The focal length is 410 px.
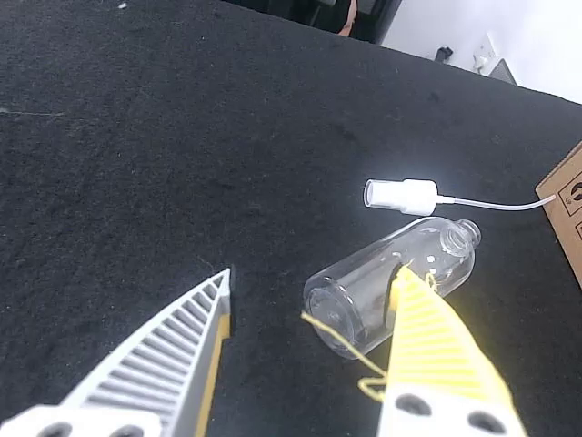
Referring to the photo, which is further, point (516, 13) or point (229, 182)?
point (516, 13)

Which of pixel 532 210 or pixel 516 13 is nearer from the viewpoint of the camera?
pixel 532 210

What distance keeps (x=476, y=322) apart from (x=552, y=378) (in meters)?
0.046

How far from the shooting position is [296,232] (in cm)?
23.9

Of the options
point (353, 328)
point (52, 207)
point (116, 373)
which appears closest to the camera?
point (116, 373)

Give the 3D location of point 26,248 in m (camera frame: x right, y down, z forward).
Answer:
(-0.120, 0.017, 0.196)

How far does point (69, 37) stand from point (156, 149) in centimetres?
12.4

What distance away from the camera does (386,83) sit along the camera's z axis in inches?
14.11

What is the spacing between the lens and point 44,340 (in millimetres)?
174

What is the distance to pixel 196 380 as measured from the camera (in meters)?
0.092

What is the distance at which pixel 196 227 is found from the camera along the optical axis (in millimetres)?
225

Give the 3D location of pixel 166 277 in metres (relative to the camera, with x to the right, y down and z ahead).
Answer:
(-0.056, 0.031, 0.204)

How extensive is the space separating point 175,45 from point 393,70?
19.0 cm

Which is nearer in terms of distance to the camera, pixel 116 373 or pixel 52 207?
pixel 116 373

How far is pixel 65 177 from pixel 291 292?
0.448 ft

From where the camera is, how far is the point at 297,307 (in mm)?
210

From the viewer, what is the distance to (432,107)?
0.352 meters

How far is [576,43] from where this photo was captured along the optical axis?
1.048 m

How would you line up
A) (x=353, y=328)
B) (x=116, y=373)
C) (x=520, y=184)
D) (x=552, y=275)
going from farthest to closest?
(x=520, y=184) → (x=552, y=275) → (x=353, y=328) → (x=116, y=373)

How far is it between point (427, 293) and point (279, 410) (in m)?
0.095

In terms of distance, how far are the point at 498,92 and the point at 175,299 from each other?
36.1cm

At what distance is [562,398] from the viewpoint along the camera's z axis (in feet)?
0.704

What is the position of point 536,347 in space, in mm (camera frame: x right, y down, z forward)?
(142, 74, 230)
